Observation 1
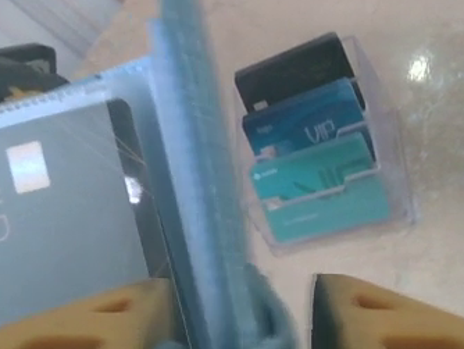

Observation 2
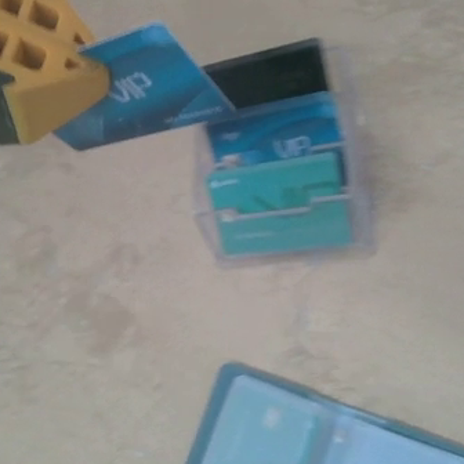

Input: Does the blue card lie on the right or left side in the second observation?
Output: left
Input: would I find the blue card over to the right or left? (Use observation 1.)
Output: right
